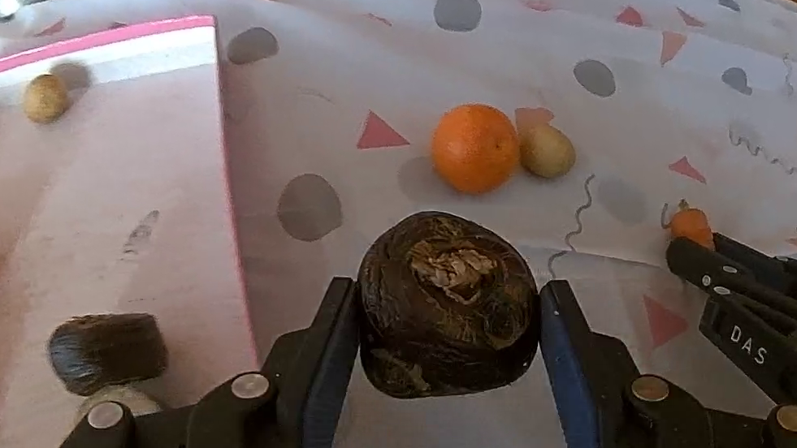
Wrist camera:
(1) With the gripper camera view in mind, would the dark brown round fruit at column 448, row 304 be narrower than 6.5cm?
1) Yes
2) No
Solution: 1) Yes
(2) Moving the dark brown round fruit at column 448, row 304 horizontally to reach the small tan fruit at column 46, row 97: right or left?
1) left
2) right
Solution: 1) left
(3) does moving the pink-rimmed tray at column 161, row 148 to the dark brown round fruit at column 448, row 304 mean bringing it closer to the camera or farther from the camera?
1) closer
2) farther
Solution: 1) closer
